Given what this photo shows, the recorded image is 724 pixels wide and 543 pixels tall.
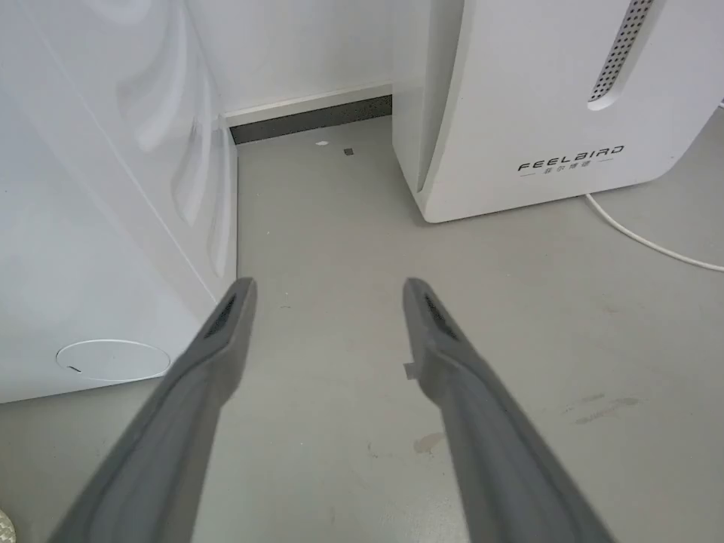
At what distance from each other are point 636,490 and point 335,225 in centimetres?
48.7

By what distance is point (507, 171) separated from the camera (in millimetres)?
515

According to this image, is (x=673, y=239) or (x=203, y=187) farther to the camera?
(x=673, y=239)

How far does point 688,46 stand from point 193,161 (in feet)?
1.852

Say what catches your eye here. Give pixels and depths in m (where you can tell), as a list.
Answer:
- white FEELBIRD appliance (566, 106): 0.439 m
- white cable (694, 260)

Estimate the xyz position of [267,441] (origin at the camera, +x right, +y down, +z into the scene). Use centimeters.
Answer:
(-10.9, 19.6, 41.8)

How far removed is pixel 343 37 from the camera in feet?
2.140

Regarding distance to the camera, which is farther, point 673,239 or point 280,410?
point 673,239

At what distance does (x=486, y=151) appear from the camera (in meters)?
0.475

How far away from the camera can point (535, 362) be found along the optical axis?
46.4 cm

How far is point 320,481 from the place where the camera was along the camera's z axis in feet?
1.287

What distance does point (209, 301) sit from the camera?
0.394m

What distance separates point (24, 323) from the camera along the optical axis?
295mm

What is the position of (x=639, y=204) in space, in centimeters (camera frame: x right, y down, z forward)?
(41.6, -10.2, 59.1)

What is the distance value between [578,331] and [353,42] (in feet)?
1.937

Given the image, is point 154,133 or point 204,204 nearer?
point 154,133

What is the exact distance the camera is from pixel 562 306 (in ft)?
1.661

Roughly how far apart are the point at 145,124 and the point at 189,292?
15.8cm
